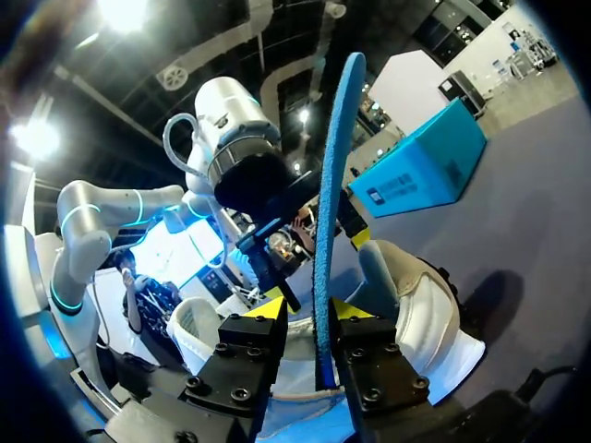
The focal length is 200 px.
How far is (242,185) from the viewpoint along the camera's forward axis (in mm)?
153

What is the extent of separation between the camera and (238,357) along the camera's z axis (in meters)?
0.06

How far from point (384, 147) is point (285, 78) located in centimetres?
441.3

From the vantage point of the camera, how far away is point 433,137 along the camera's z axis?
0.28 metres

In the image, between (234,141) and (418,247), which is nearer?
(234,141)

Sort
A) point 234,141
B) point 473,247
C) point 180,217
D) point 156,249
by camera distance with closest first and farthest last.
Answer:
point 234,141 < point 473,247 < point 180,217 < point 156,249

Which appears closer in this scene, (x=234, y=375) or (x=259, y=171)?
(x=234, y=375)

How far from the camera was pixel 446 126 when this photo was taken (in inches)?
11.36

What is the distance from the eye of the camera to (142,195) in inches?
15.89

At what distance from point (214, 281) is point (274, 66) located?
647.2cm

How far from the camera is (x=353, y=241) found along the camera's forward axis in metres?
0.17

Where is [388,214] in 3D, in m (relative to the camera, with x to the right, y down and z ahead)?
(0.236, -0.037, 0.540)

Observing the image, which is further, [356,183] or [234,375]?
[356,183]

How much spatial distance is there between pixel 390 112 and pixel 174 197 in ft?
20.80

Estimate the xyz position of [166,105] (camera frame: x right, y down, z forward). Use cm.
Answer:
(-411.4, -352.7, 367.0)

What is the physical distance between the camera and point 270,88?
5.15m

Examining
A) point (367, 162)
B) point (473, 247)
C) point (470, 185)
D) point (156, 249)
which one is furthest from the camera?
point (367, 162)

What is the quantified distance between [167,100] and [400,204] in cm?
637.7

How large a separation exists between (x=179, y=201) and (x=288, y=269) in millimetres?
2357

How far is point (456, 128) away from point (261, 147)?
42.5cm

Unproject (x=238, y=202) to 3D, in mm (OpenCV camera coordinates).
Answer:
(-64, -22, 169)

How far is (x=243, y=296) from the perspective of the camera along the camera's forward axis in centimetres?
397.2

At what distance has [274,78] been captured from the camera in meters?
4.88
